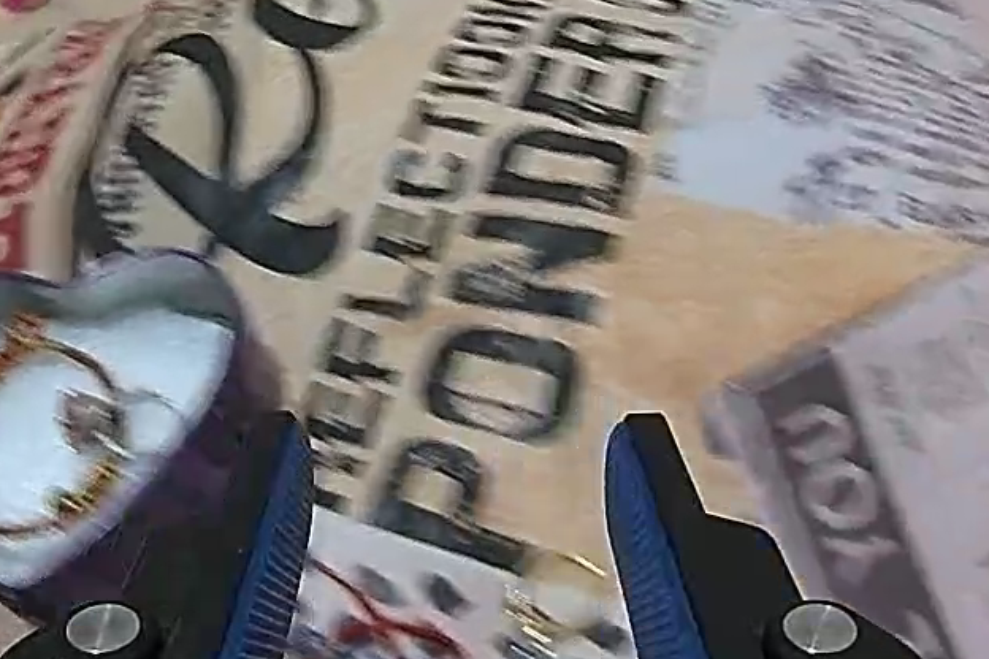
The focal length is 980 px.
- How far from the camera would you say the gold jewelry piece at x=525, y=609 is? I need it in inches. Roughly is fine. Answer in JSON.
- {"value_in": 8}
